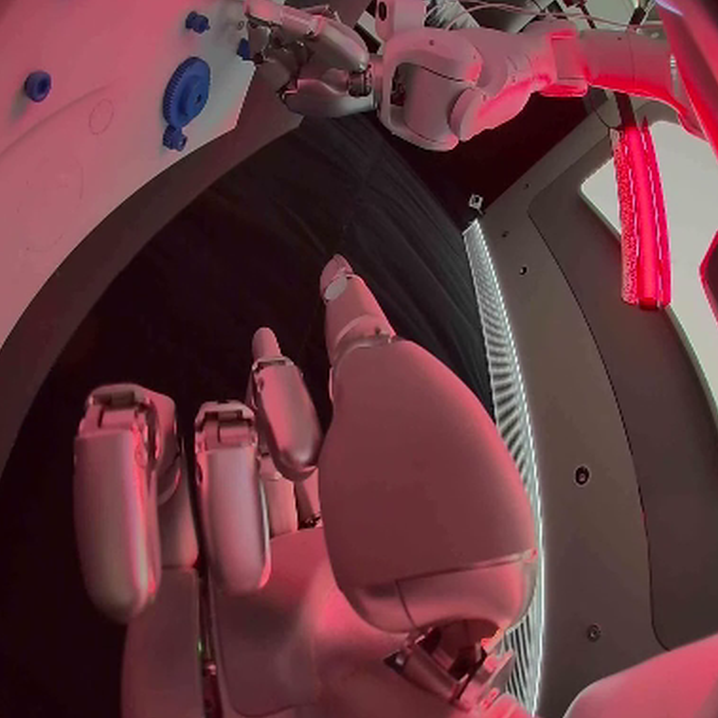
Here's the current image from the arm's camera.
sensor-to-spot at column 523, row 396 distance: 1.41 m
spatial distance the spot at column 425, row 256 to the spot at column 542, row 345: 0.90 m
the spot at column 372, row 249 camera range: 1.20 m
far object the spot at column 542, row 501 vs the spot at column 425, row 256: the spot at column 425, row 256
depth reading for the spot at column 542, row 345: 1.42 m
